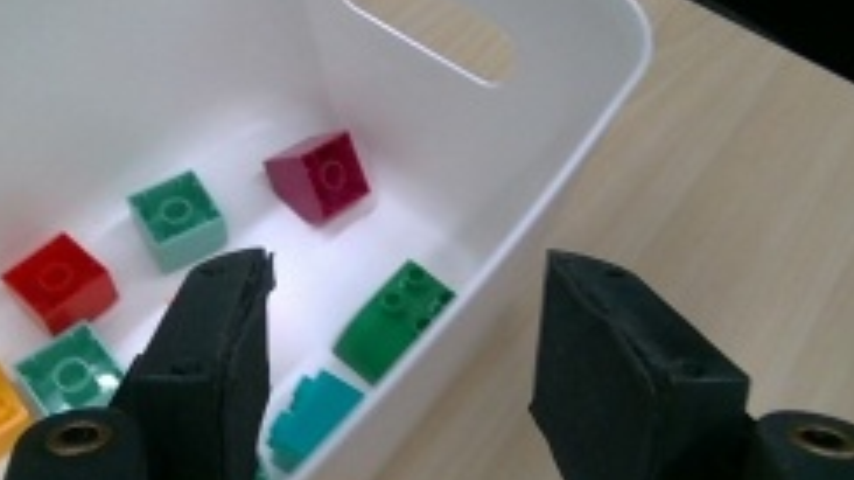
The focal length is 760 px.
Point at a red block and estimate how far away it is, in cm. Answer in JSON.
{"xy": [61, 285], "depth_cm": 30.9}
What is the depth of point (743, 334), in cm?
34.5
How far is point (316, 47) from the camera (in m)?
0.34
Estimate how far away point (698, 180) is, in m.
0.40
